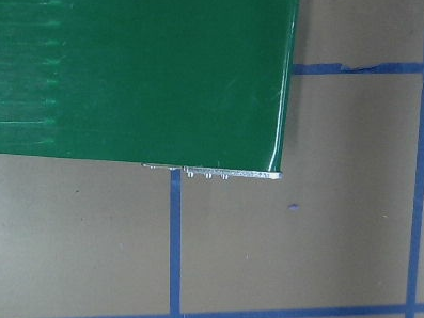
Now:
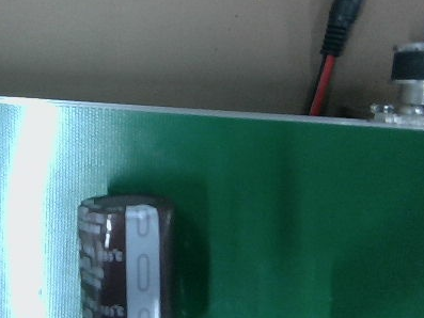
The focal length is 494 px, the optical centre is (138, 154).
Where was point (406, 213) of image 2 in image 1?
[145, 4]
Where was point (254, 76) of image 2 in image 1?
out of view
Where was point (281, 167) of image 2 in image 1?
out of view
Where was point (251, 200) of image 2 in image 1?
[84, 0]
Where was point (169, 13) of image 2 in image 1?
out of view
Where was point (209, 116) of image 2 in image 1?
out of view
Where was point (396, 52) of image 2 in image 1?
out of view
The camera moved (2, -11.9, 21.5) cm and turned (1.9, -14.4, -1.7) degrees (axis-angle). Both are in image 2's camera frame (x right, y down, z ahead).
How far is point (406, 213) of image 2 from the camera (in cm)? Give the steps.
Same point in image 1: (145, 4)
Lens distortion: small
Without the rotation = (145, 4) rotated by (-1.9, 14.4, 1.7) degrees = (276, 19)
Shift in y = 19 − 213 = -194 px
Pixels from centre = 19 − 154 = -135 px
Depth = (focal length × move down − pixels from centre × move ahead) / shift = (494 × (-11.9) − (-135) × 21.5) / (-194) = (-5878.6 − (-2902.5)) / (-194) = -2976.1 / (-194) = 15.3 cm
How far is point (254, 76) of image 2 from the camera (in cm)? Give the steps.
Same point in image 1: out of view, so can't triangulate
Estimated depth ≈ 22.0 cm
